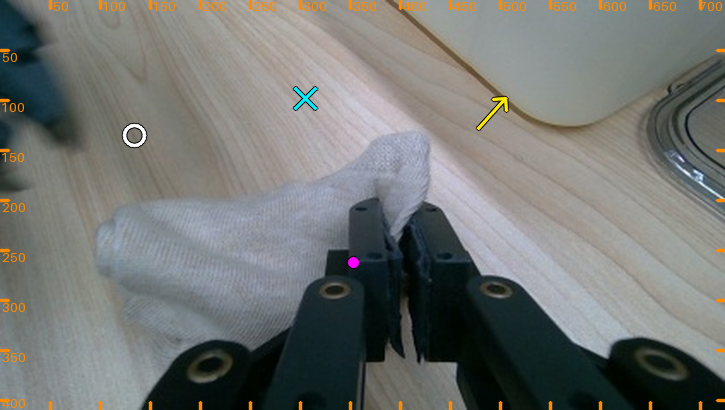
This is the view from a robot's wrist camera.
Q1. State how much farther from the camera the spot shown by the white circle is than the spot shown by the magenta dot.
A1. about 85 mm

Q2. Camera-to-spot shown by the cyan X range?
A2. about 167 mm

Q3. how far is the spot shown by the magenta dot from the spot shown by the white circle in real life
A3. about 133 mm

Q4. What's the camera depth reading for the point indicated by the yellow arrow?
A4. about 167 mm

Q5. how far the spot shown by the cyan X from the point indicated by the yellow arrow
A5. about 90 mm

